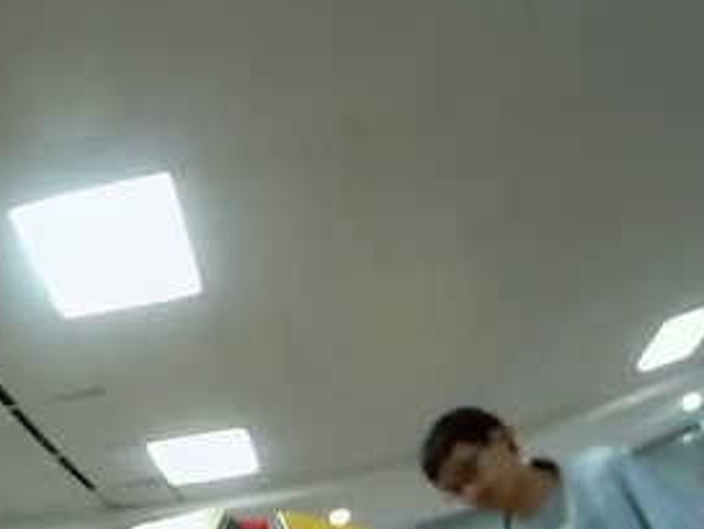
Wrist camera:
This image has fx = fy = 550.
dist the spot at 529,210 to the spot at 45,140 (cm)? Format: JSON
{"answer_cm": 196.4}

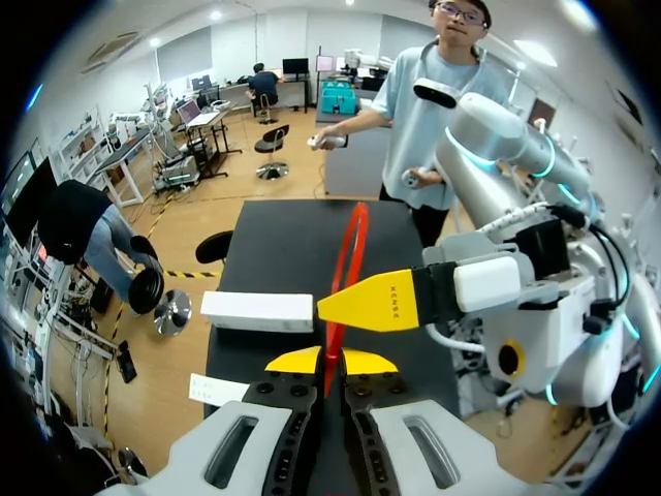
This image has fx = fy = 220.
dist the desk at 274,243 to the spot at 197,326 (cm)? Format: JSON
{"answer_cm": 106.6}

